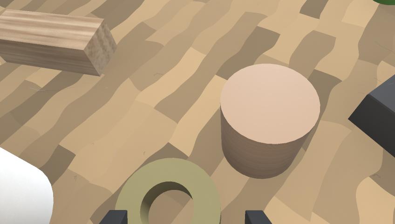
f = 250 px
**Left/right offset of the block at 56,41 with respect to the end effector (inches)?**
About 4.4 in left, I think.

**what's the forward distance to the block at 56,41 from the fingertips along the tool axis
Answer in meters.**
0.099 m forward.

